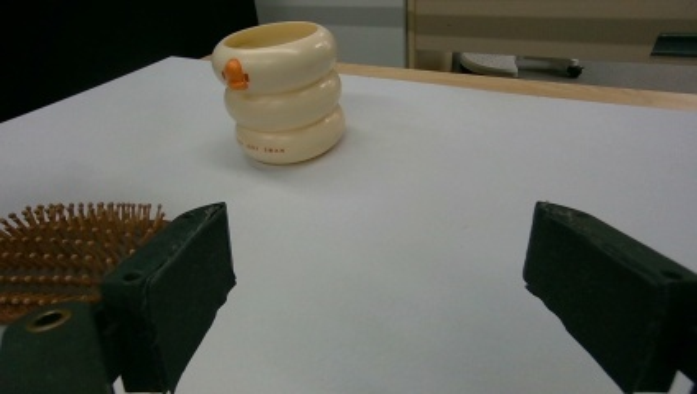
> Range to the ringed cup?
268 mm
> Tell me the width of the ringed cup in the real world.
97 mm
